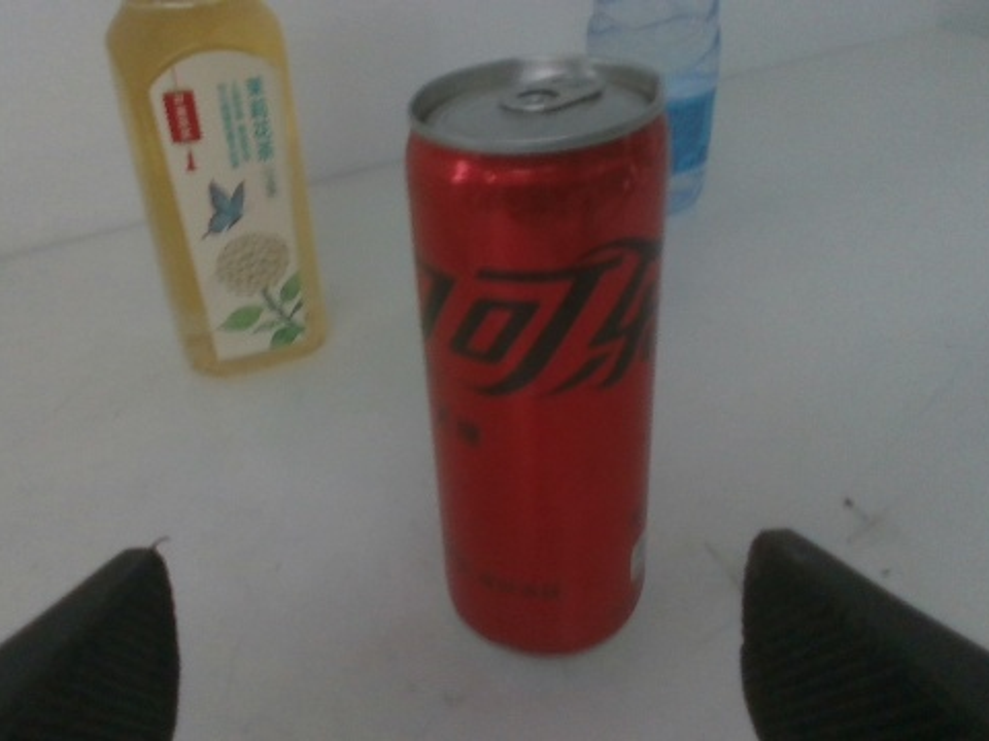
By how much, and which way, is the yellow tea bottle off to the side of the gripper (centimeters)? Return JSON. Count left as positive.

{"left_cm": 7.8}

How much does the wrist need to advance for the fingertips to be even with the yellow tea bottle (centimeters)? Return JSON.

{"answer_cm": 24.3}

